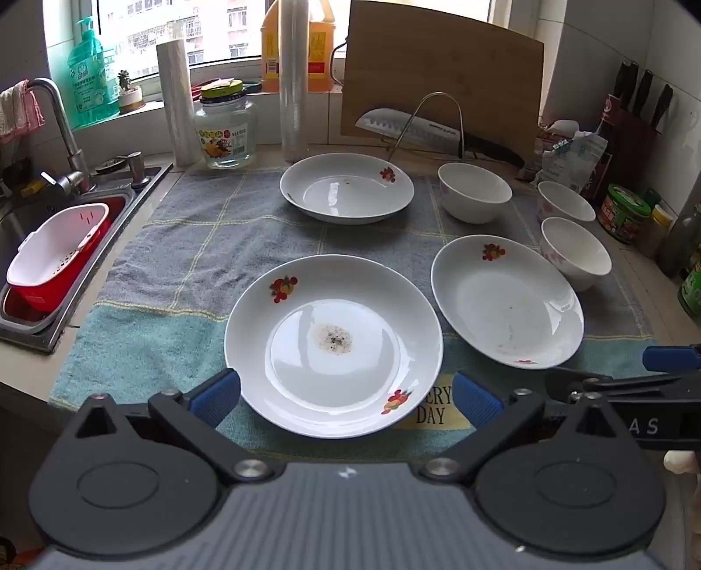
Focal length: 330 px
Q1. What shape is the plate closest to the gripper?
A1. Round

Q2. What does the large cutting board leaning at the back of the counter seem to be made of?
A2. It seems to be made of wood or bamboo.

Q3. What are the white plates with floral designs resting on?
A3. A grey and teal cloth

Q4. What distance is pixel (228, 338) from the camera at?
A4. The camera is 25.6 cm from pixel (228, 338).

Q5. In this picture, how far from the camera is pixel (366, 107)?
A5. Maybe 46.7 cm.

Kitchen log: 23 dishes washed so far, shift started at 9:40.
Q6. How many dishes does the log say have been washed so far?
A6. 23 dishes

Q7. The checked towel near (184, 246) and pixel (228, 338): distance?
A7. I'd say 18.9 cm.

